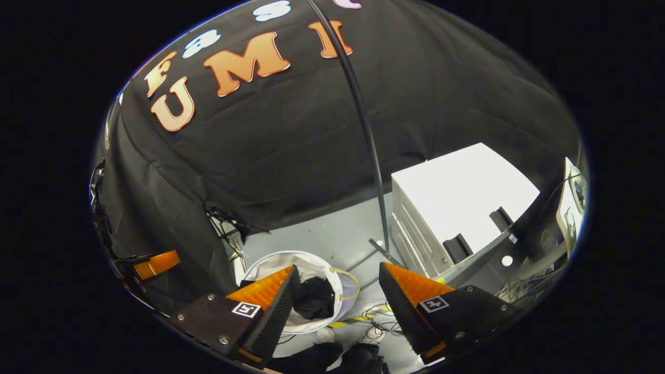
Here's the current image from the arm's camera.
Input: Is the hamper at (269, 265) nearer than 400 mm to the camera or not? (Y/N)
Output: N
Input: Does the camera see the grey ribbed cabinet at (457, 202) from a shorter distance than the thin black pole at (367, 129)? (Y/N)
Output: N
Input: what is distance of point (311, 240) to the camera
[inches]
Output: 45.8 in
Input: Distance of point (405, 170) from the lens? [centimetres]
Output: 57.1 cm
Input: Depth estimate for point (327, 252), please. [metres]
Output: 1.057 m
